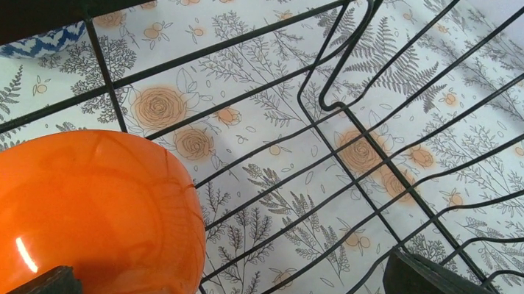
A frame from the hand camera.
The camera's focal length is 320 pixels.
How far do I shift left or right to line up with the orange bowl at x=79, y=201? 5.1 centimetres to the left
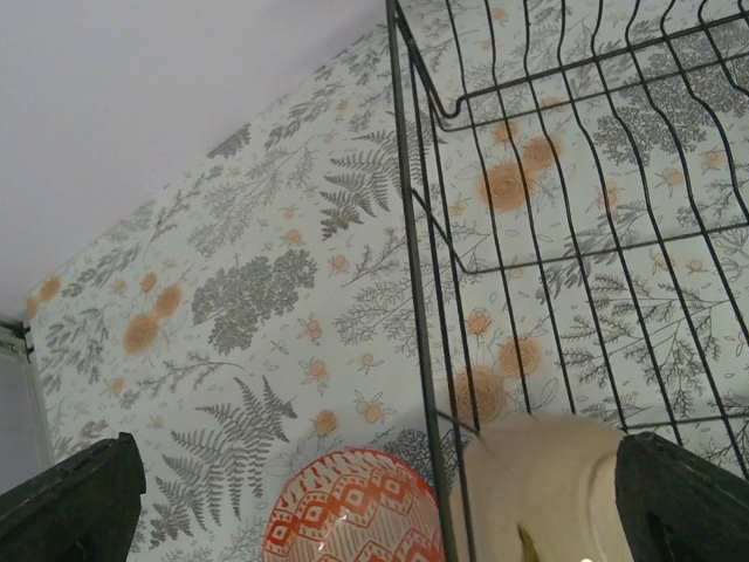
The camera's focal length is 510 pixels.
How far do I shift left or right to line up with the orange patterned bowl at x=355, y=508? 1.1 centimetres to the left
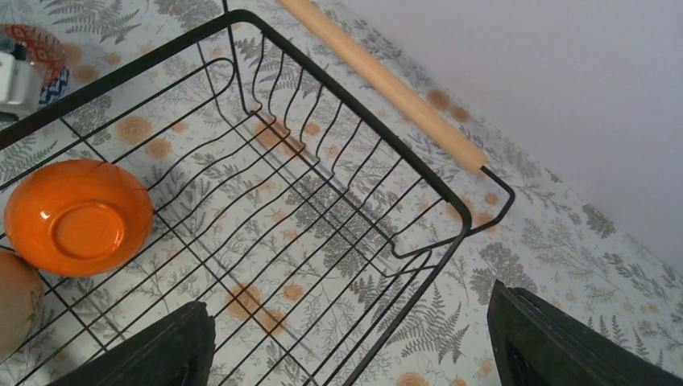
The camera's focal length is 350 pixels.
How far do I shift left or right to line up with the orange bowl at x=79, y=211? 23.4 centimetres to the left
